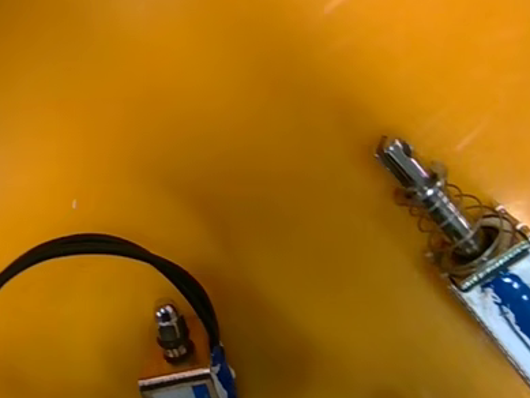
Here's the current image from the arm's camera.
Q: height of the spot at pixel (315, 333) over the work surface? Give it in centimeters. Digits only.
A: 0.0
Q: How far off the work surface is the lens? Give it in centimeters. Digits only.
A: 9.1
